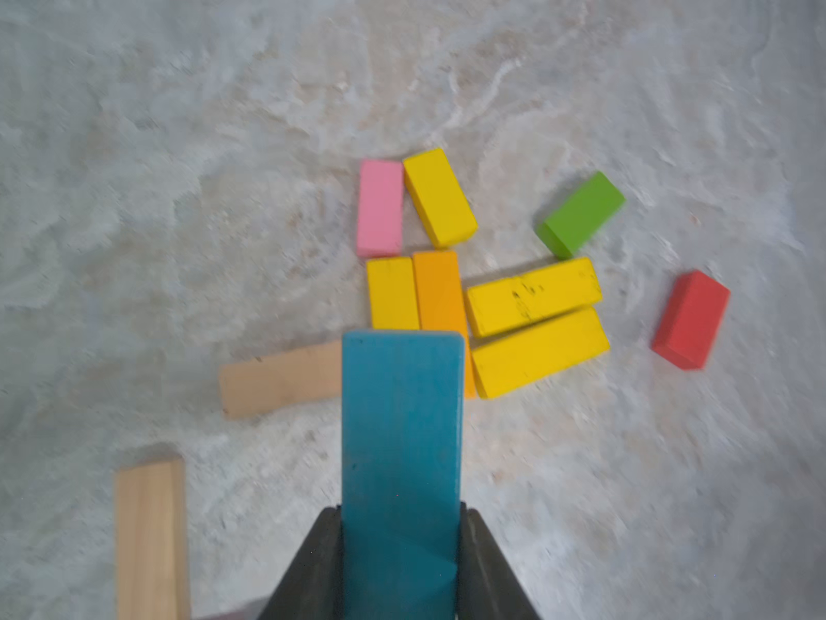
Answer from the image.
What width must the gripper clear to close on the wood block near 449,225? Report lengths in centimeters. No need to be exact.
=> 3 centimeters
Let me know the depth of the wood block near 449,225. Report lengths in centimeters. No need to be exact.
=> 23 centimeters
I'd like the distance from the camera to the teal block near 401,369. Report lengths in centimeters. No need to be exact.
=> 8 centimeters
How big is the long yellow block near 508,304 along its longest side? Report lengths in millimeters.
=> 89 millimeters
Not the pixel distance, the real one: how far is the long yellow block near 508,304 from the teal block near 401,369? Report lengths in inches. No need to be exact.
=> 6 inches
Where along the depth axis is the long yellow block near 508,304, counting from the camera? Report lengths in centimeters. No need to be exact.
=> 22 centimeters
